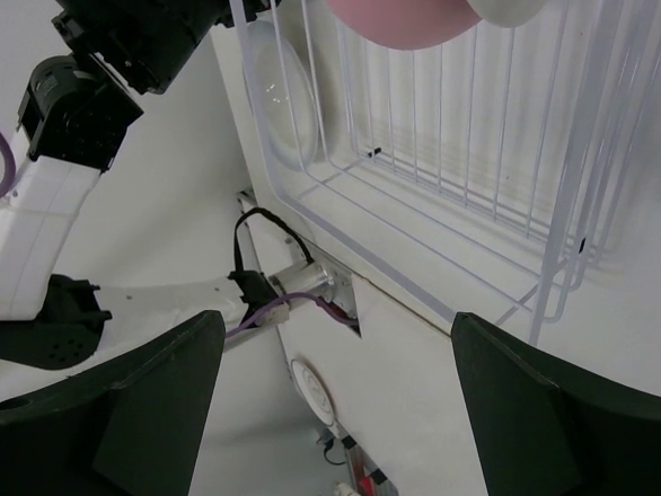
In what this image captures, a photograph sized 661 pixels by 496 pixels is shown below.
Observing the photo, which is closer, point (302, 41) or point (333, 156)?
point (302, 41)

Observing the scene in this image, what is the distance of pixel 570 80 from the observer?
27.2 cm

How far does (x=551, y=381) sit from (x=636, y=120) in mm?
232

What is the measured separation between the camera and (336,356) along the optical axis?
0.87m

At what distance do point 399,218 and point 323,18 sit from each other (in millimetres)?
222

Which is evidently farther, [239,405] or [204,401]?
[239,405]

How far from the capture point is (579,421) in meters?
0.07

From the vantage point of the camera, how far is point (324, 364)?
3.156 ft

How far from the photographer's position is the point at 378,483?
952 mm

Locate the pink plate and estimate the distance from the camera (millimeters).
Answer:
(402, 9), 160 millimeters

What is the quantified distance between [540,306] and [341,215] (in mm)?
391

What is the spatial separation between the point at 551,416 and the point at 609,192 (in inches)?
10.01

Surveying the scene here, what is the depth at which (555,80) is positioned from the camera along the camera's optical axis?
0.28 meters

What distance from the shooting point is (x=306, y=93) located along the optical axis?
0.52m

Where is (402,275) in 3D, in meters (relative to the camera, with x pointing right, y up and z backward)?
(0.053, -0.020, -0.326)

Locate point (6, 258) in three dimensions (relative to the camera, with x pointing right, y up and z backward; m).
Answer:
(-0.282, -0.009, -0.389)

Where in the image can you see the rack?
[419,282]

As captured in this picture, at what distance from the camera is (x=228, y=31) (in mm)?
669

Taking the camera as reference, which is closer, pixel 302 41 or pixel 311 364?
pixel 302 41
